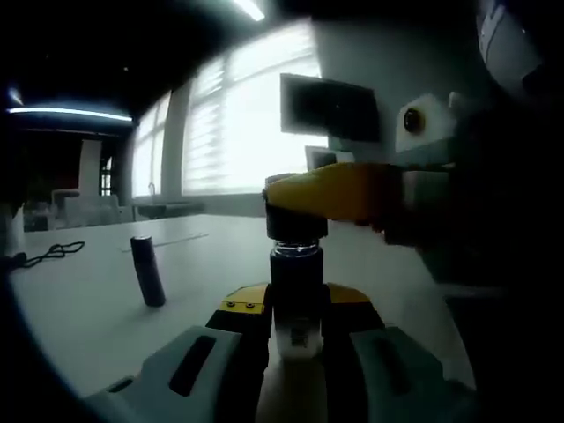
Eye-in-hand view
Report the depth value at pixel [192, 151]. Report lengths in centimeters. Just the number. 191.0
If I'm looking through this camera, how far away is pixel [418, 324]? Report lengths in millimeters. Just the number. 114
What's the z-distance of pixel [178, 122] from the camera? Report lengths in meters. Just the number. 2.083
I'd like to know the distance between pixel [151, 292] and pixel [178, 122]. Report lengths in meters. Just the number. 2.689
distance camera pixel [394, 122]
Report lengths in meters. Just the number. 1.006
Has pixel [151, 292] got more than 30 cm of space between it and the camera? No
